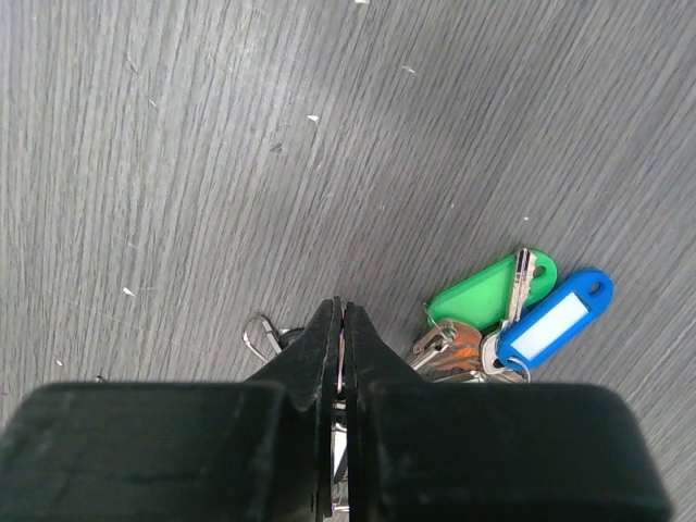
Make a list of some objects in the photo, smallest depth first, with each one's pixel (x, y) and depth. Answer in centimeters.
1. silver key: [525, 259]; 14.4 cm
2. blue key tag: [587, 293]; 15.1 cm
3. green key tag: [480, 301]; 15.4 cm
4. orange key tag: [462, 352]; 16.2 cm
5. silver key: [434, 347]; 16.3 cm

